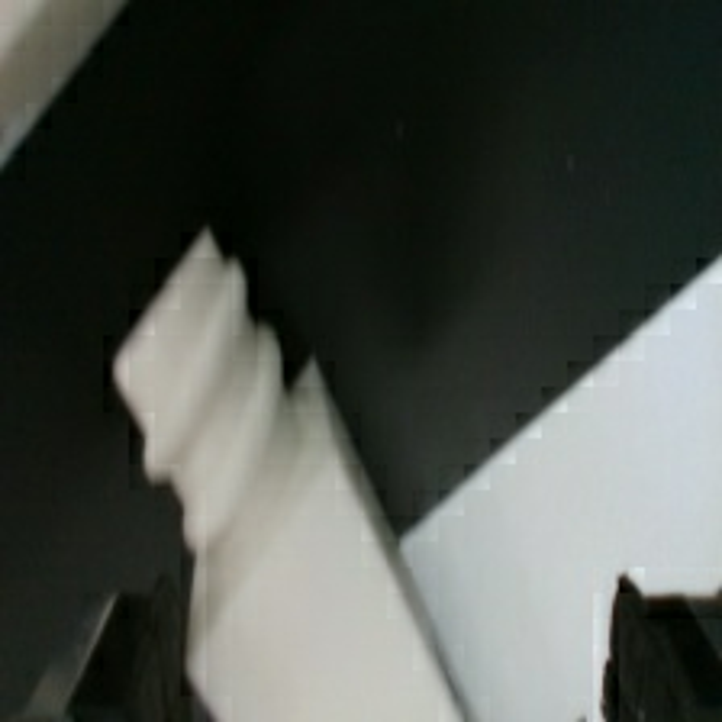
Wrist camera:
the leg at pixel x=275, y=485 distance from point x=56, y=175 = 0.053m
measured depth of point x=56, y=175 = 0.096m
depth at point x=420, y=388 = 0.117m
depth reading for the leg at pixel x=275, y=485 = 0.088m
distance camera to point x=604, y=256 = 0.122m
